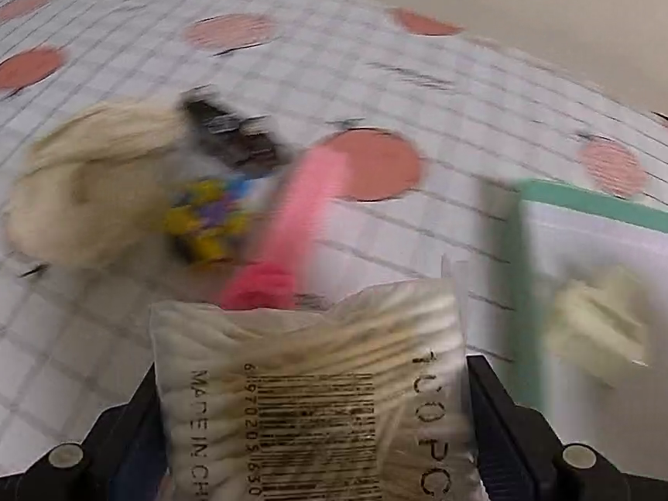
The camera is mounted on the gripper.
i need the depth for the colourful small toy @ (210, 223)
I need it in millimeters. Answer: 205 millimeters.
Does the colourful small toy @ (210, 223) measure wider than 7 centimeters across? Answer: No.
